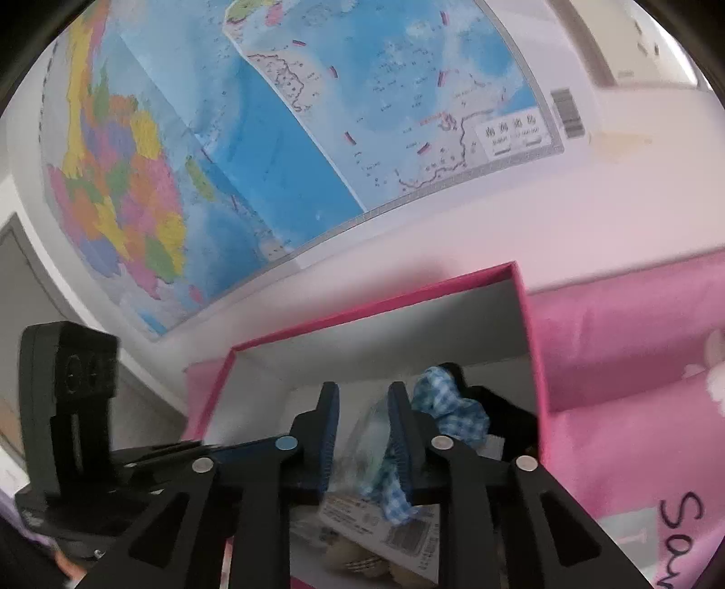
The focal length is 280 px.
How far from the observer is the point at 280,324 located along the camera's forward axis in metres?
0.309

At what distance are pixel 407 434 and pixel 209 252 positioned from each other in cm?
26.3

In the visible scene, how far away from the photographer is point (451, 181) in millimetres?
141

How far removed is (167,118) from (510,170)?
258 mm

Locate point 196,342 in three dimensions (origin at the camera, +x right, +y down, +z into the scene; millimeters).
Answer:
(-318, 45, 460)

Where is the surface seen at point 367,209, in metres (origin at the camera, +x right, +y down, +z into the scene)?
(0.002, -0.072, 0.173)

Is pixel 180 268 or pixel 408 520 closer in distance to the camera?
pixel 408 520

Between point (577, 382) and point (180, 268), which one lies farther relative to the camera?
point (180, 268)

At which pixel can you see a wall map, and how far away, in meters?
(272,127), 0.142 meters

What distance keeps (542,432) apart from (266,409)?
0.948 feet

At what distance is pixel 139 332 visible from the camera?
0.602 metres

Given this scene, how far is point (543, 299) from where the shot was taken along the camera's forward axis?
16.2 centimetres

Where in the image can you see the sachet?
(367, 435)

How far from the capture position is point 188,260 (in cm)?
27.2

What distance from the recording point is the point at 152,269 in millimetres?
318

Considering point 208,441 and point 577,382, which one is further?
point 208,441

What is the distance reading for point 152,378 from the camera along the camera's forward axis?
1111mm

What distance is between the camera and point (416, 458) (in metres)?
0.074

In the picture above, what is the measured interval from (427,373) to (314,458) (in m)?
0.078
